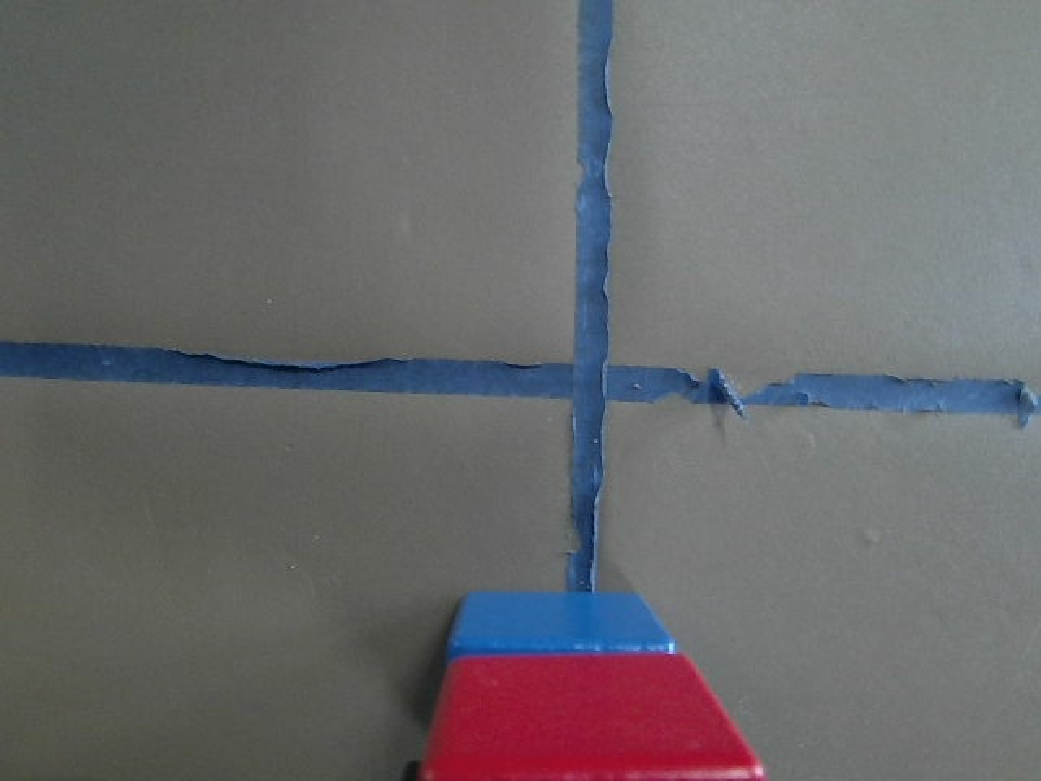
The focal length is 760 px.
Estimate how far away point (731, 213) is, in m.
0.216
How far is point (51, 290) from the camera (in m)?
0.210
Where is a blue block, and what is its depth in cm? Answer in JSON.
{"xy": [496, 622], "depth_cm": 17.9}
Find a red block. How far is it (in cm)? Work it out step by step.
Location: (576, 716)
Opposite edges: (436, 717), (727, 717)
Apparent size = 727 − 436 = 291 px
Physical size ≈ 4.9 cm
Distance from the camera = focal length × physical size / apparent size = 760 × 4.9 / 291 = 12.8 cm
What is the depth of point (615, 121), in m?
0.216
